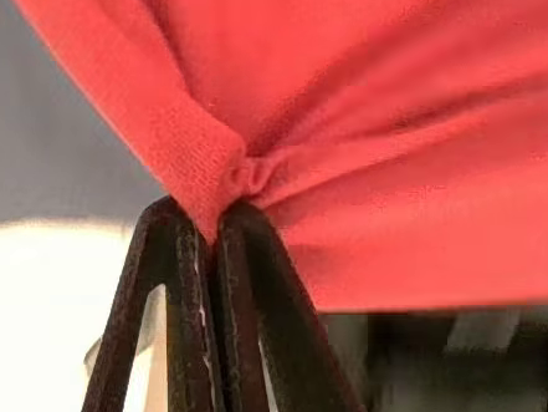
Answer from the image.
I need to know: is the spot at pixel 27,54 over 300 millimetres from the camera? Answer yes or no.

no

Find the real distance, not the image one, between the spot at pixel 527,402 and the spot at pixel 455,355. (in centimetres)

6.7

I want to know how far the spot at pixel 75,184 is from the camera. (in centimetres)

20.0

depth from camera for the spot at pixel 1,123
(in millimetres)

187

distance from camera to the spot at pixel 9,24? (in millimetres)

174

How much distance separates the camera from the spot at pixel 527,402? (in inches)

23.7

